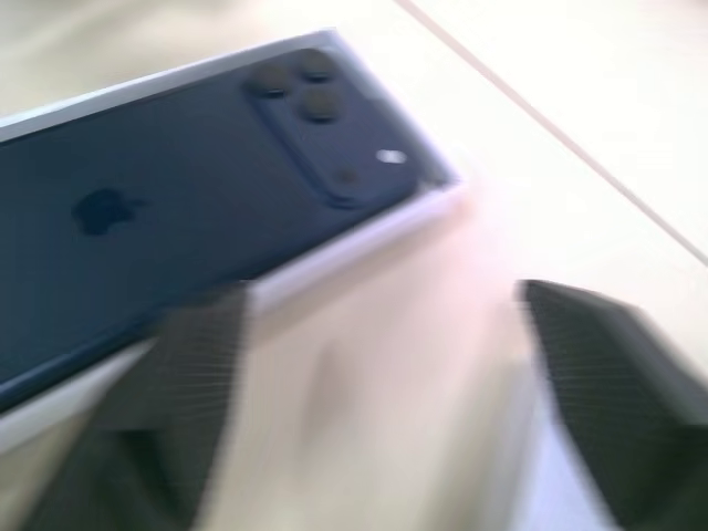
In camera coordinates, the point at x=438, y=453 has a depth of 13.0 cm.
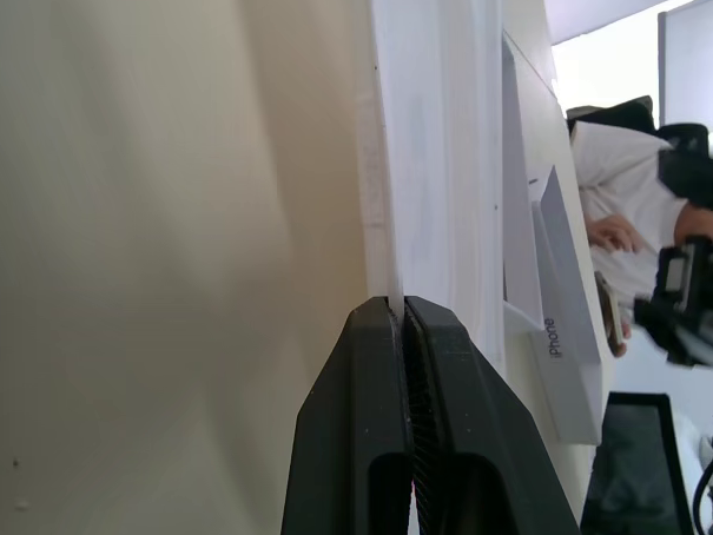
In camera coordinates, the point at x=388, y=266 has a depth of 8.9 cm.
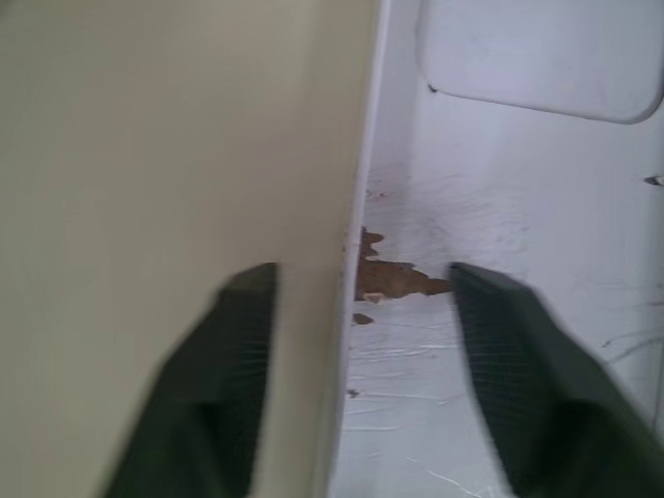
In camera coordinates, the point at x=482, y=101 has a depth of 11.2 cm.
